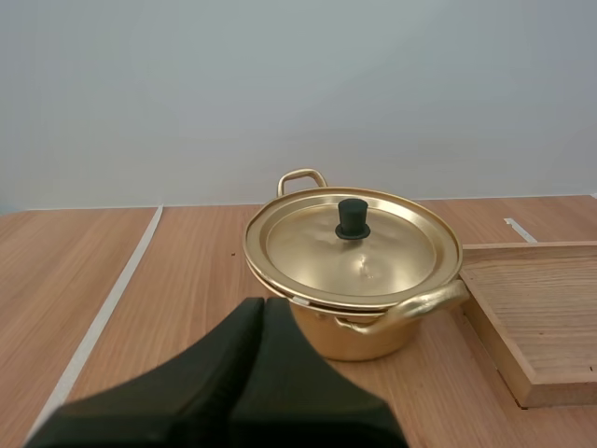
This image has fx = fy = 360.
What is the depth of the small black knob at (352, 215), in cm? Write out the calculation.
Physical span ≈ 3.2 cm
Edges: (352, 198), (352, 240)
Span in the image = 240 − 198 = 42 px
Depth = focal length × physical span ÷ span in the image = 360 × 3.2 ÷ 42 = 27.4 cm
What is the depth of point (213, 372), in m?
0.07
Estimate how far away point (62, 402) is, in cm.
23.8
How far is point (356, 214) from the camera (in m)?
0.27
